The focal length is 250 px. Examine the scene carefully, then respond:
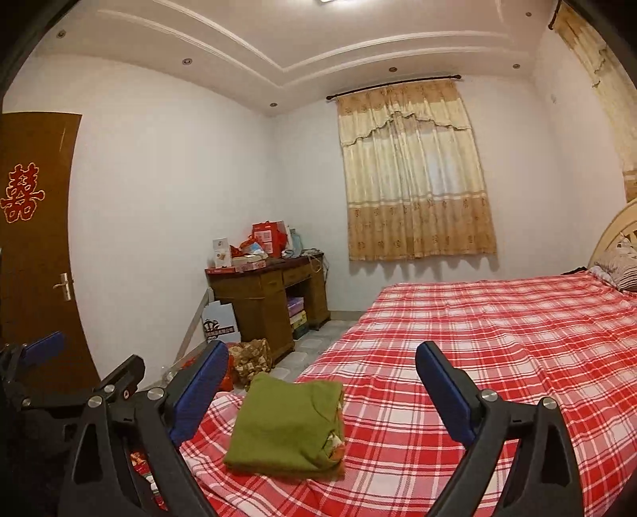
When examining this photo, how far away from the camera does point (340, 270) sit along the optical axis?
9.109 ft

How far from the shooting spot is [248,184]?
8.272ft

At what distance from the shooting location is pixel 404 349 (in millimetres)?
715

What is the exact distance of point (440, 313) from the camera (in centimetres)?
100.0

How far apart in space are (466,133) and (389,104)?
0.903 m

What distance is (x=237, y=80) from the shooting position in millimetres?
1922

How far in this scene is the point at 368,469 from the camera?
0.311 meters

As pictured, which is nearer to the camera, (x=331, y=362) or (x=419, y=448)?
(x=419, y=448)

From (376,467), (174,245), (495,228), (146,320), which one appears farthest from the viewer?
(495,228)

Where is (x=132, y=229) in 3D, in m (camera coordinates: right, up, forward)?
(-1.351, 0.318, 1.357)

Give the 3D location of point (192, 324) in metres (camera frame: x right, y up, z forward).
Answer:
(-1.069, -0.427, 1.821)

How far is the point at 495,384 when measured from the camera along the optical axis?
43.8 centimetres

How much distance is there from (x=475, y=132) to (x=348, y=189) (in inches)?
62.84

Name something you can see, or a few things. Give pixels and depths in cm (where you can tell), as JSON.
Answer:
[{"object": "pillow", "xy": [621, 259]}, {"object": "green garment", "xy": [287, 426], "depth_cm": 38.3}]

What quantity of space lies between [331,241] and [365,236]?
43.0 cm

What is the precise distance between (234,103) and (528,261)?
3.702 m

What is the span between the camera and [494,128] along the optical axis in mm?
1759

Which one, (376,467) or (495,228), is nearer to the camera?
(376,467)
